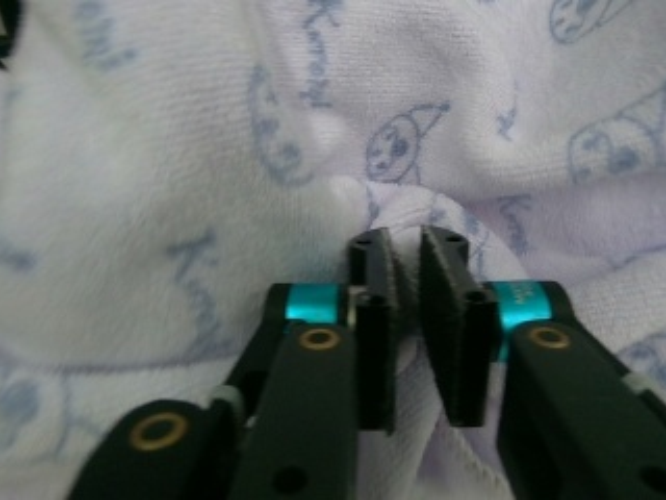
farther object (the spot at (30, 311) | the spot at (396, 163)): the spot at (396, 163)
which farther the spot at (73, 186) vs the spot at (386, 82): the spot at (386, 82)
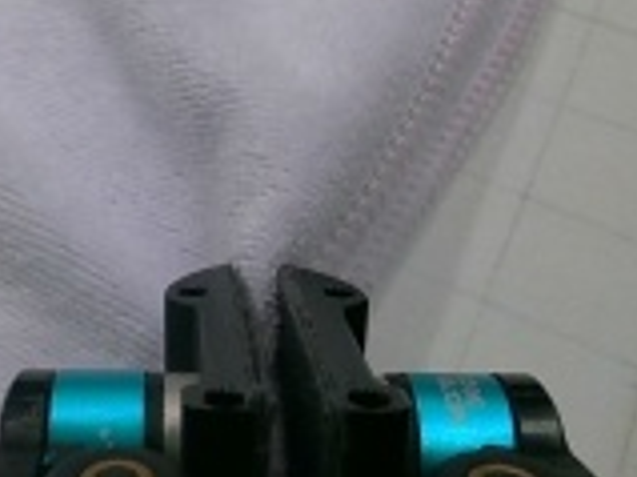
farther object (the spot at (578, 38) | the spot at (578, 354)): the spot at (578, 38)
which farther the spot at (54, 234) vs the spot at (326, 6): the spot at (326, 6)
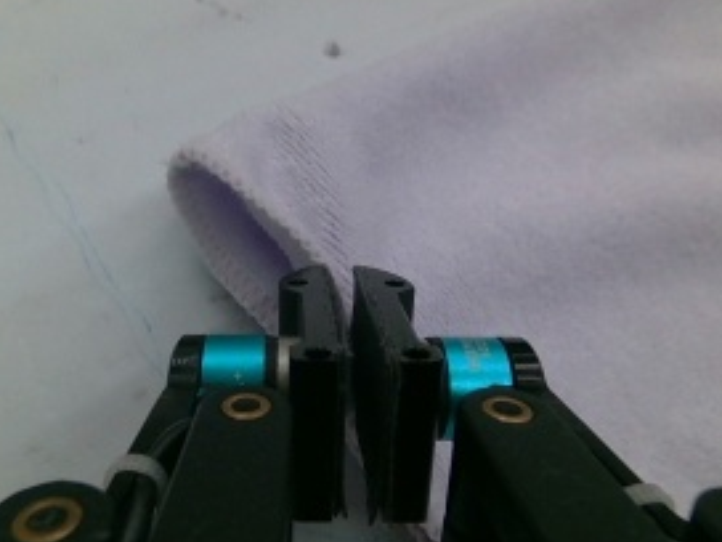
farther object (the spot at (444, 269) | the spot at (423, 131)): the spot at (423, 131)
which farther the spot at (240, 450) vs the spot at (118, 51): the spot at (118, 51)
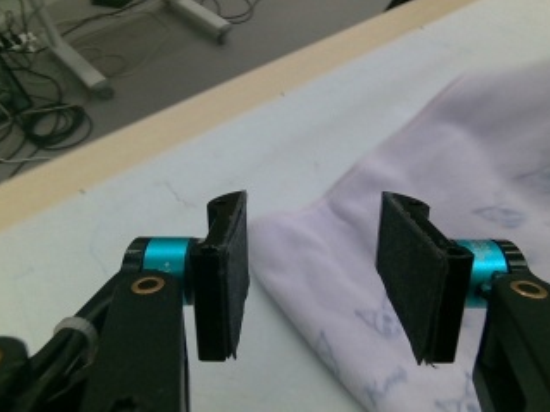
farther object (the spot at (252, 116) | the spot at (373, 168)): the spot at (252, 116)
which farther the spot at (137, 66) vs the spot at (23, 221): the spot at (137, 66)
